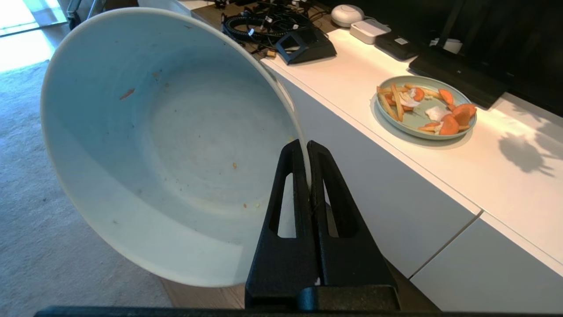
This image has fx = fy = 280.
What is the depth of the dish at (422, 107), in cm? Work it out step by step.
Physical size ≈ 19.9 cm
Opposite edges: (376, 92), (475, 124)
Apparent size = √((475 - 376)² + (124 - 92)²) = 104 px
Distance from the camera = focal length · physical size / apparent size = 280 · 19.9 / 104 = 53.6 cm
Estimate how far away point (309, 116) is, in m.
0.669
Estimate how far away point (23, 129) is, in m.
1.122
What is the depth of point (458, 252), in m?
0.507
